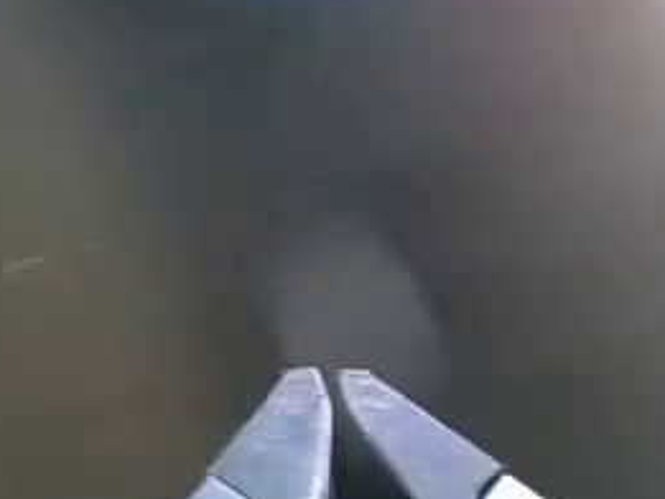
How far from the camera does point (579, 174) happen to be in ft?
0.707

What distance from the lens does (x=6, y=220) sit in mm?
187

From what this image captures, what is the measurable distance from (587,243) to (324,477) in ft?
0.492

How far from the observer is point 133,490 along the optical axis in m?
0.173

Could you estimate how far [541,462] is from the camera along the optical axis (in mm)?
190

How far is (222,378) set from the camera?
184 mm

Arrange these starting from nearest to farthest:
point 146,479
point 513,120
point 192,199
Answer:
1. point 146,479
2. point 192,199
3. point 513,120

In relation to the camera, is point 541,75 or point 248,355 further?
point 541,75

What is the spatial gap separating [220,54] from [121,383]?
3.41 inches

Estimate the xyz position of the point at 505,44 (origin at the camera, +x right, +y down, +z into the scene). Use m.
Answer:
(0.045, -0.054, 0.224)

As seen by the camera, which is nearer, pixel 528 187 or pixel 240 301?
pixel 240 301

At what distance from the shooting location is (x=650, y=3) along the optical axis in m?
0.236

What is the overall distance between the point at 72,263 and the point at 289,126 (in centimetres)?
6.3

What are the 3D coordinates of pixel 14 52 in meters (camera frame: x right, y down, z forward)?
(-0.080, -0.049, 0.201)

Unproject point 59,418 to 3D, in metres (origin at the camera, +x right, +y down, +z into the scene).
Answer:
(-0.060, 0.037, 0.175)

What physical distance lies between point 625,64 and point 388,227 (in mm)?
82

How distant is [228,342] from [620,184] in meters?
0.108

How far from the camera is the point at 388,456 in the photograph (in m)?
0.078

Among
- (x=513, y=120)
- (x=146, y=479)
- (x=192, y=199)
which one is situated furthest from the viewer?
(x=513, y=120)

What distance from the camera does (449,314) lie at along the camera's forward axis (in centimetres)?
19.8

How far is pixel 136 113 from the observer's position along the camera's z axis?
201 mm

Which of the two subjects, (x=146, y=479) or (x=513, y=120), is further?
(x=513, y=120)

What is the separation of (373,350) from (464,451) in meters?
0.112
